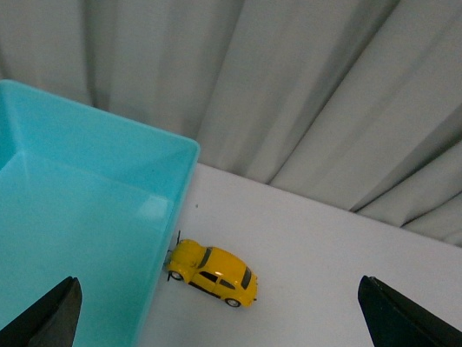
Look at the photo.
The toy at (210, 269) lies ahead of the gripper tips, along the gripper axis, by 21.6 cm.
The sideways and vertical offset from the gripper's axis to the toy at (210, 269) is 2.1 cm right and 17.8 cm down.
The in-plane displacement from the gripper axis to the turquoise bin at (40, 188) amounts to 19.1 cm left and 13.0 cm down.
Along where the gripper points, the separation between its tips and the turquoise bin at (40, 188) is 31.5 cm.
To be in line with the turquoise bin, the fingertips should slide 19.1 cm left.
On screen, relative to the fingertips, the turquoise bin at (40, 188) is higher.
